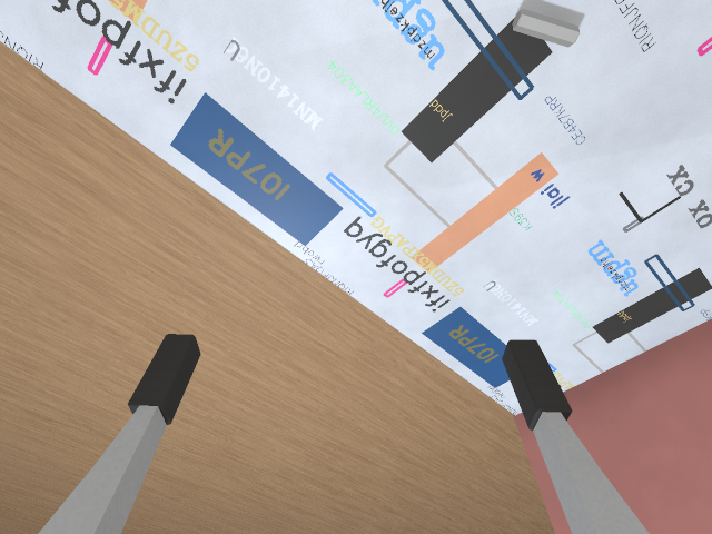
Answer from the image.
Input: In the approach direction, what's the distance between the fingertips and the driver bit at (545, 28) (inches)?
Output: approx. 6.4 inches
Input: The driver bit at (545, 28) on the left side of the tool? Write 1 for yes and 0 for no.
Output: 0
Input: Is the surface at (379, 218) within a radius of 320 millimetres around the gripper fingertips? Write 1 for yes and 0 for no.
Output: 1
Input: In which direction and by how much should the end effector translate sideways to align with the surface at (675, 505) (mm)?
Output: right by 240 millimetres
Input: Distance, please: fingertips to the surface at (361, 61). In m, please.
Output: approx. 0.178 metres
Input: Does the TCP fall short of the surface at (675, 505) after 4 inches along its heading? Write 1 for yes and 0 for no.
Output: 0
